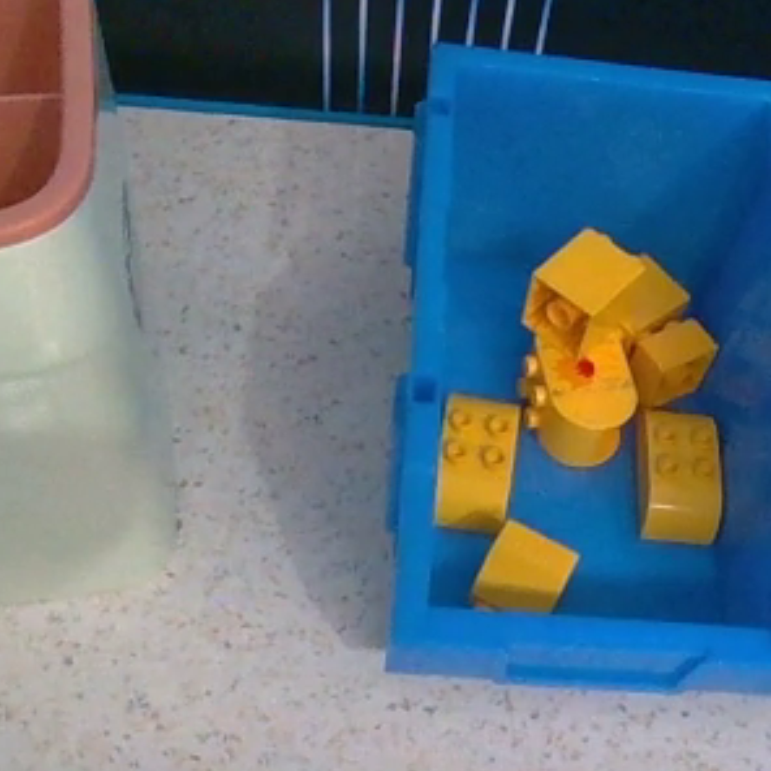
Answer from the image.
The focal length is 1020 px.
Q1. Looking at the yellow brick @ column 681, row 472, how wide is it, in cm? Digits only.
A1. 3.5

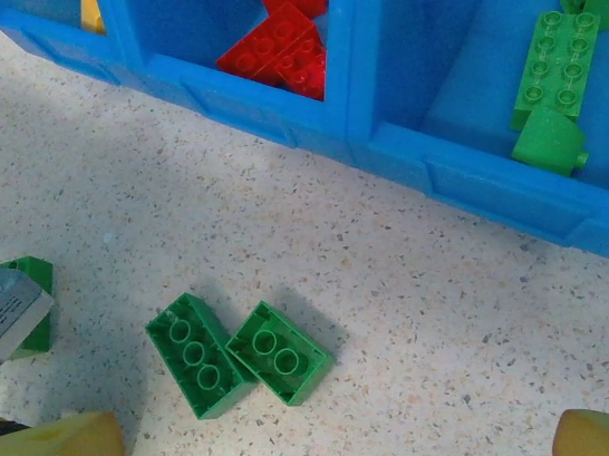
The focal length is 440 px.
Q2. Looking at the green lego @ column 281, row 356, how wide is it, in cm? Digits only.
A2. 3.1

